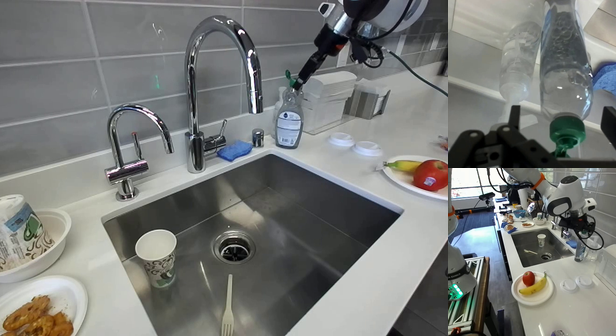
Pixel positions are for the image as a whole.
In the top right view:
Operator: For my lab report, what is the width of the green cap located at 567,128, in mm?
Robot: 30 mm
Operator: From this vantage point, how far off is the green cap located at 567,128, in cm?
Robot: 15.9 cm
